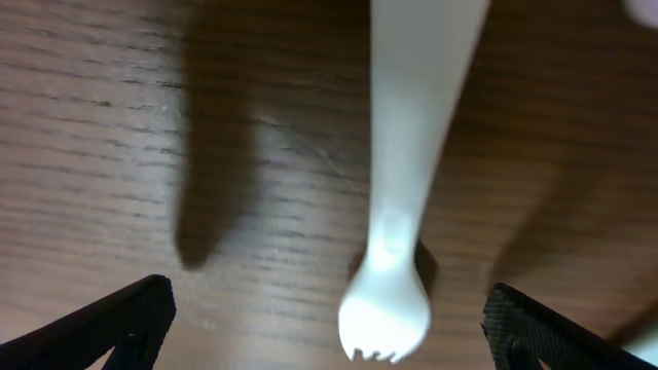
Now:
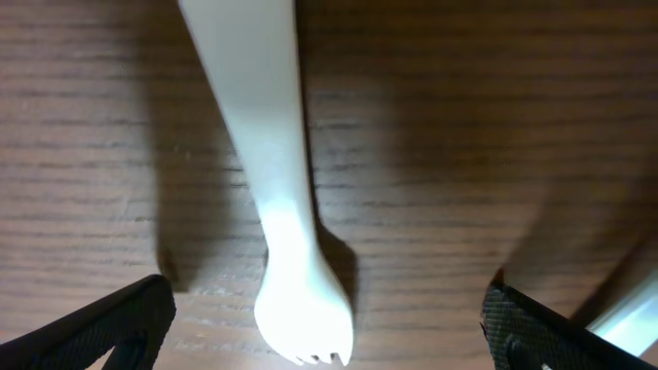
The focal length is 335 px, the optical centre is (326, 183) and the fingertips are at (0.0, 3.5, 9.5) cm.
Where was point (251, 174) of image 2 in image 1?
[377, 179]
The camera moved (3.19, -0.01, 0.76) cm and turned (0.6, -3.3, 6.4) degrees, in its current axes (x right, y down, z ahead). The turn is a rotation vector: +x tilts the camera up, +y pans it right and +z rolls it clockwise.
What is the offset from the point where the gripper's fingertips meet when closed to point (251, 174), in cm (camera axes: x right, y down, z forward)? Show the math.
Match in image 1: (377, 179)
Lens distortion: small
Without the rotation = (377, 179) rotated by (-0.6, 3.3, -6.4) degrees = (396, 176)
Parallax in x = 396 - 251 = 145 px
Pixels from centre = 396 - 326 = 70 px
Depth = (focal length · move right - pixels from centre · move ahead) / parallax = (335 · 3.19 - 70 · 0.76) / 145 = (1068.65 - 53.2) / 145 = 1015.45 / 145 = 7.0 cm
Right of the camera = (x - centre x) · depth / focal length = (251 - 326) · 7.0 / 335 = -1.6 cm
Down from the camera = (y - centre y) · depth / focal length = (174 - 183) · 7.0 / 335 = -0.2 cm
From the fingertips = (right, down, depth) - fingertips = (-1.6, -0.2, 7.0) - (0.0, 3.5, 9.5) = (-1.6, -3.7, -2.5) cm
Between the fingers? no
